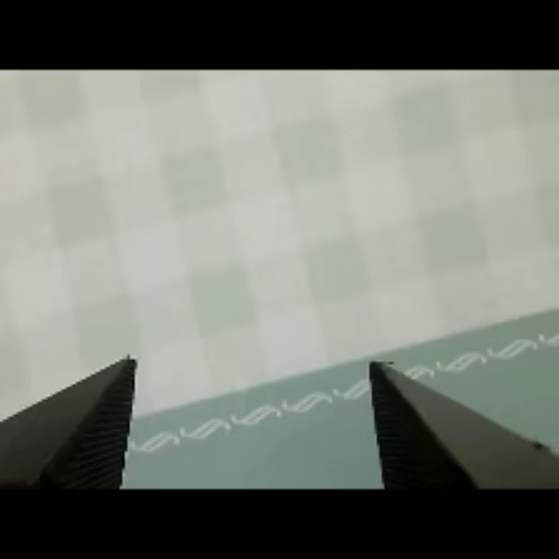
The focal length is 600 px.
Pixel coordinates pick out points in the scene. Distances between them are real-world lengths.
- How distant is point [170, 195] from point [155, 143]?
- ~1.4 inches.
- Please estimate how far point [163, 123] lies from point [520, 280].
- ~10.1 inches.
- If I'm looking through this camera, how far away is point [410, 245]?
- ~15.5 inches.
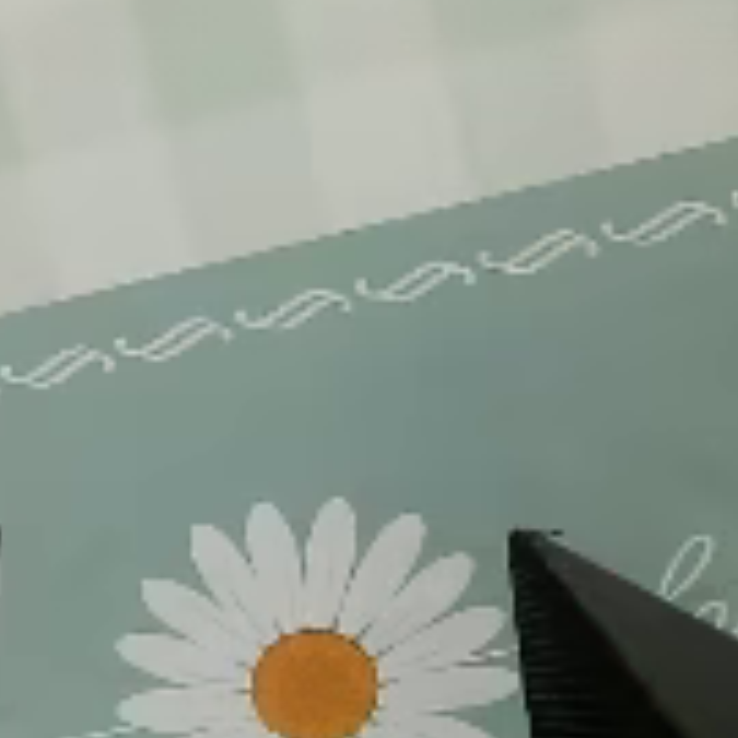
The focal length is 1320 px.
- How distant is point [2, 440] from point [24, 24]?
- ~4.6 inches.
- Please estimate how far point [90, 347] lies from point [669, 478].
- ~6.7 inches.
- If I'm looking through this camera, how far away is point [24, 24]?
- ~13.7 inches.
